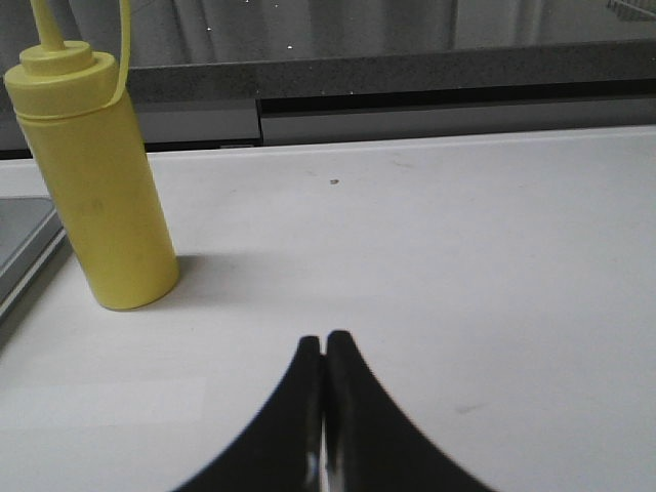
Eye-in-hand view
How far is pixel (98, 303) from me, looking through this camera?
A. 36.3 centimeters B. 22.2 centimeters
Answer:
A. 36.3 centimeters
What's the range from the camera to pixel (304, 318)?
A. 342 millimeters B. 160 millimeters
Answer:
A. 342 millimeters
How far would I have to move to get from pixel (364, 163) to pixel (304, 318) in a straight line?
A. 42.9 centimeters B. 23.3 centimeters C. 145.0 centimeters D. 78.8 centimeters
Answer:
B. 23.3 centimeters
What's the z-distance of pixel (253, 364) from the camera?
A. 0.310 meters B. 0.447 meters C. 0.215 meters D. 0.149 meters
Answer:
A. 0.310 meters
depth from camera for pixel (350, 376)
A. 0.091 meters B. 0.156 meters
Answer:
A. 0.091 meters
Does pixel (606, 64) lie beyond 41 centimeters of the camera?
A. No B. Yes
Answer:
B. Yes
